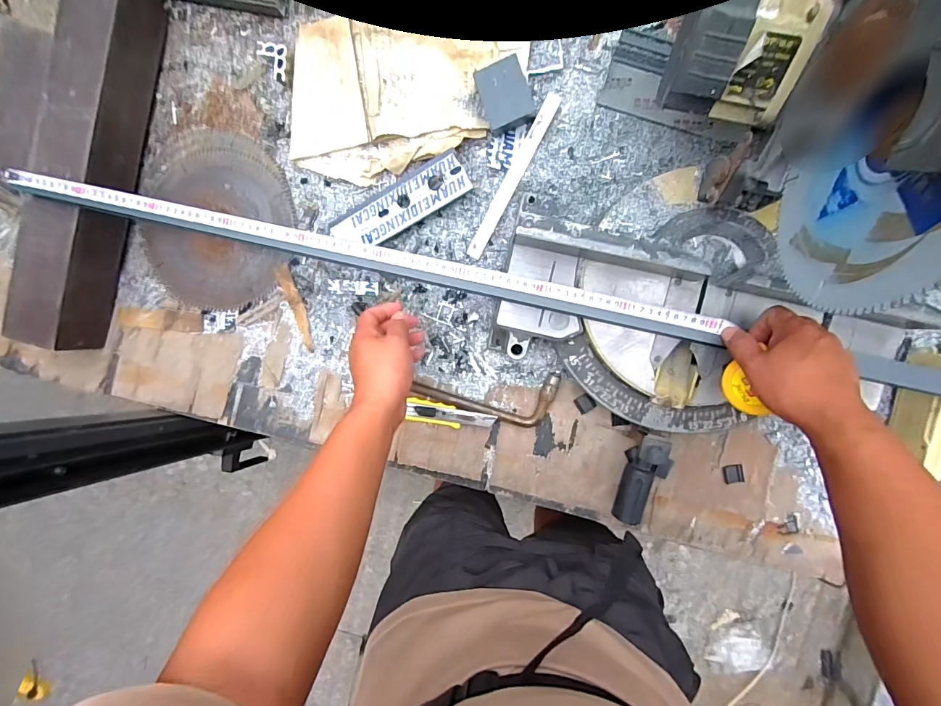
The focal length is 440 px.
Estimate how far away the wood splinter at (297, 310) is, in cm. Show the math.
Opposite edges: (279, 268), (313, 349)
Real size ≈ 13.4 cm
Size in pixels = √((313 − 279)² + (349 − 268)²) = 88 px
Depth = focal length × real size / size in pixels = 440 × 13.4 / 88 = 67.0 cm
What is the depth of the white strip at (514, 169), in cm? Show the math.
Opposite edges: (556, 94), (469, 256)
Real size ≈ 25.9 cm
Size in pixels = √((556 − 469)² + (256 − 94)²) = 184 px
Depth = focal length × real size / size in pixels = 440 × 25.9 / 184 = 61.9 cm
